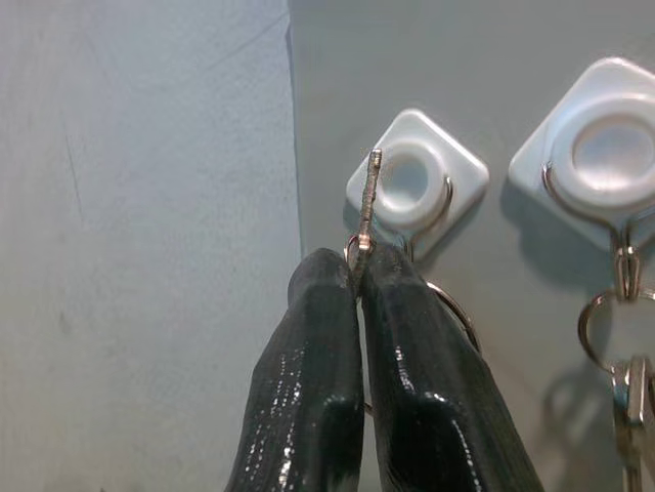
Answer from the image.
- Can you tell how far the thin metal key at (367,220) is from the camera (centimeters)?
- 12.4 cm
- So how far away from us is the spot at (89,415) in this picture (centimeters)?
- 32.0 cm
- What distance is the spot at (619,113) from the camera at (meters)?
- 0.098 m
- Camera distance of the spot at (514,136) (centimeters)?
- 12.4 cm
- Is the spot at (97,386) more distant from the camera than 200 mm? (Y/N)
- Y
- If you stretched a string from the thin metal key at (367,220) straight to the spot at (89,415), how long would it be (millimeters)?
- 312 mm
